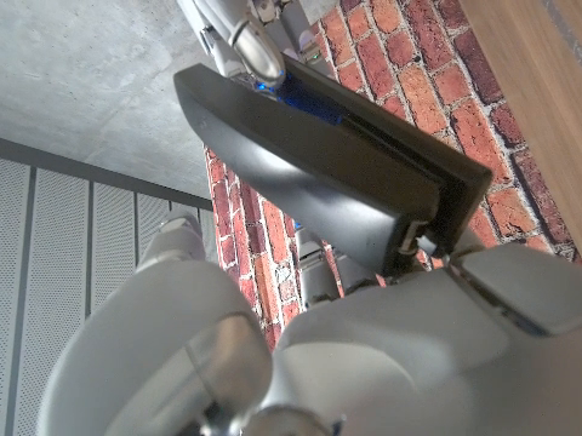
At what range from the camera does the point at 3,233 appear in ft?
3.464

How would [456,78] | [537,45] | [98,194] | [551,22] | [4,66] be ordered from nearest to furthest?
[551,22], [537,45], [456,78], [4,66], [98,194]

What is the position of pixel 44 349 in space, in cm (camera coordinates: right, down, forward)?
(-87.0, 43.1, 102.4)

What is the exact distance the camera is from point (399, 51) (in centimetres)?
68.0

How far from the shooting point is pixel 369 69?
2.362ft

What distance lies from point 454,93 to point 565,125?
279 millimetres

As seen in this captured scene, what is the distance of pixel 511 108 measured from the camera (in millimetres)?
513

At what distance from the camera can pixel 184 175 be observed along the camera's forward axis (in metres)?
1.562

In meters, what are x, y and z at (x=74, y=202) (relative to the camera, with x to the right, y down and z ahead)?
(-0.929, -0.058, 1.251)

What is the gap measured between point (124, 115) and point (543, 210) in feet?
4.390

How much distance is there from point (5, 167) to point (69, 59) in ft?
1.752

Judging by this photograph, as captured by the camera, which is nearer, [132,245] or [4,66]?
[4,66]

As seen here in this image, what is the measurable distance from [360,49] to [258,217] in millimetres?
528

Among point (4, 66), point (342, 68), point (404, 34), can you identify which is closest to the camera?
point (404, 34)

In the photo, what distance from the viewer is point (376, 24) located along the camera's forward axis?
72.9 centimetres

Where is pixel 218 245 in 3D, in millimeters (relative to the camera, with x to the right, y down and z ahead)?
(-239, 85, 929)

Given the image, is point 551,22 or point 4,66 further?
point 4,66

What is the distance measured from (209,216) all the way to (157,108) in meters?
0.790

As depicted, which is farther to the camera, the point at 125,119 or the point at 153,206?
the point at 153,206

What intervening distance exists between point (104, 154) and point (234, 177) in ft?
2.470

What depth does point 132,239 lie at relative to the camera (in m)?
1.389

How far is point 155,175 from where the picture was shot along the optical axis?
59.51 inches

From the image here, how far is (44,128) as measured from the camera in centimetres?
111.1
